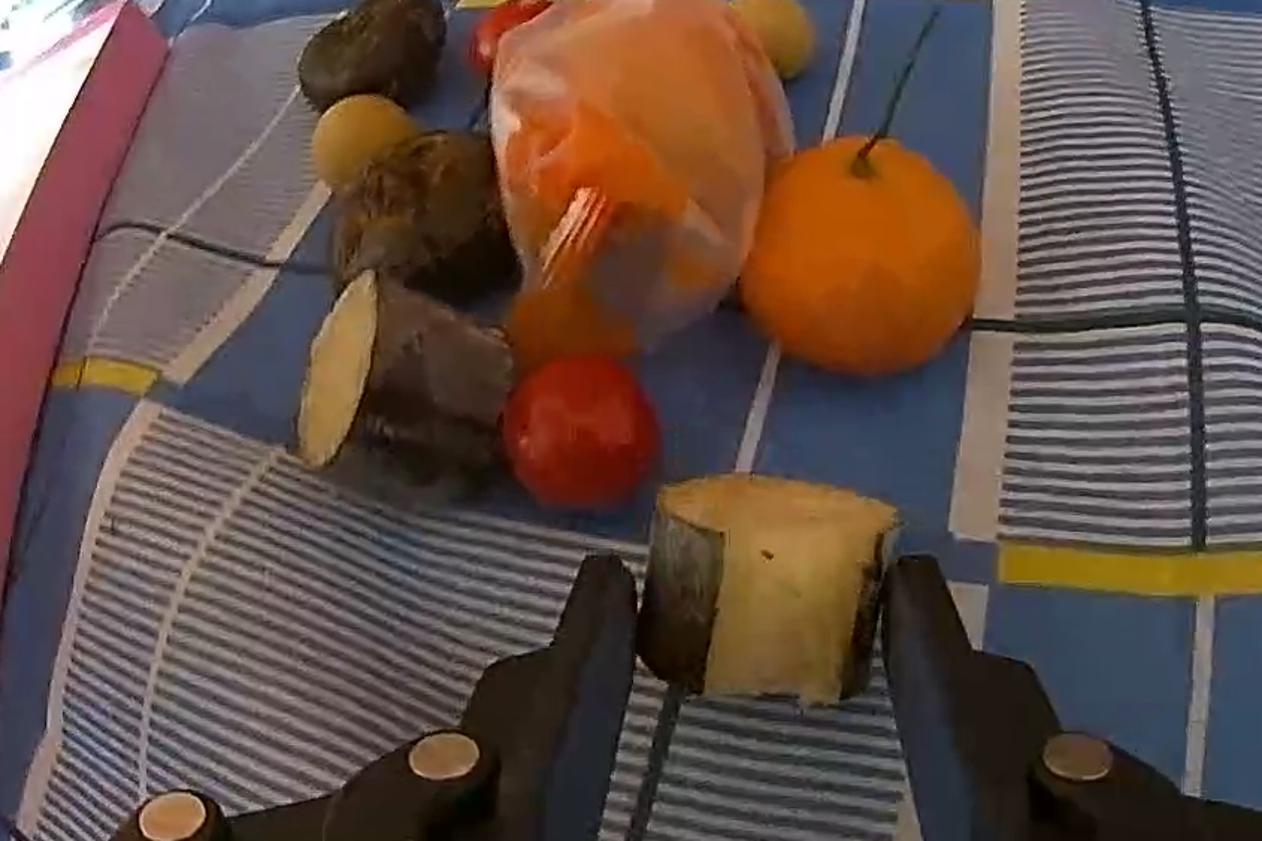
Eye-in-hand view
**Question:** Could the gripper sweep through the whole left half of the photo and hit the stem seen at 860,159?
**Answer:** No

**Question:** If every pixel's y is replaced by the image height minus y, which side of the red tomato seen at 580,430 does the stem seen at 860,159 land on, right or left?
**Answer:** Right

